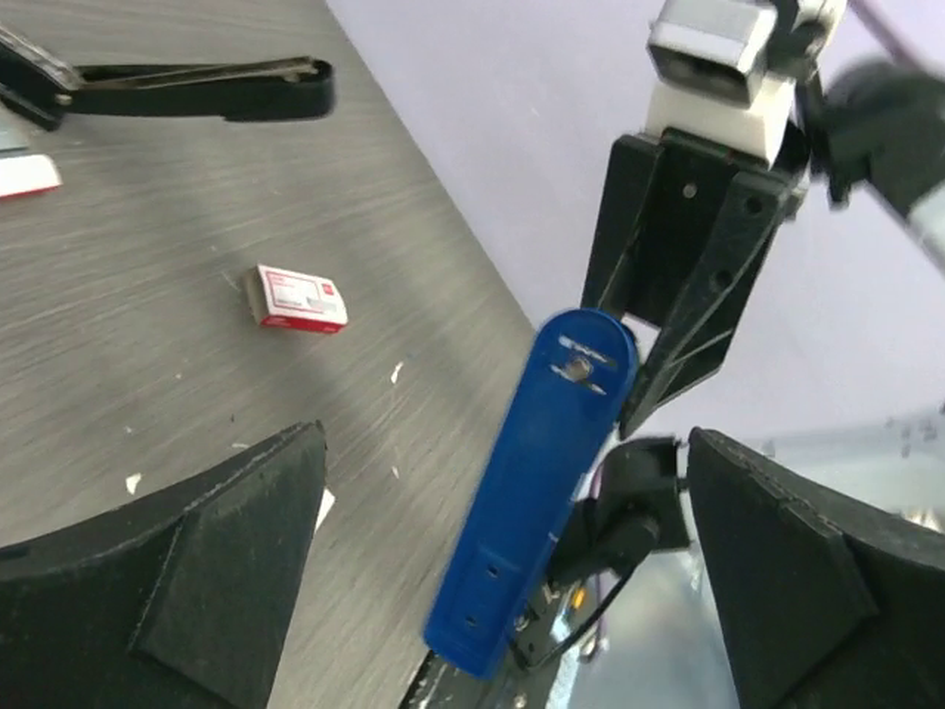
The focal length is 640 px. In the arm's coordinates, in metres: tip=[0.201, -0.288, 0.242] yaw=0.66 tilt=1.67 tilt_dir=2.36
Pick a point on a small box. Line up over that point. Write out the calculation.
Small box: pixel (296, 299)
Spot straight below the gripper: (46, 682)
Offset right in the image: about 0.018 m
Offset up in the image: about 0.250 m
Image right, in the arm's axes = (cos(yaw), sin(yaw)) = (cos(0.66), sin(0.66)) = (0.790, 0.613)
Image up, in the arm's axes = (-sin(yaw), cos(yaw)) = (-0.613, 0.790)
Move = offset right * image right + offset up * image up = 0.018 * (0.790, 0.613) + 0.250 * (-0.613, 0.790) = (-0.139, 0.209) m
New position = tip + move = (0.201, -0.288) + (-0.139, 0.209) = (0.062, -0.079) m
Length of the move = sqrt((-0.139)^2 + 0.209^2) = 0.251 m
Lined up before moving (within 0.02 m)? 0.251 >= 0.02, so no
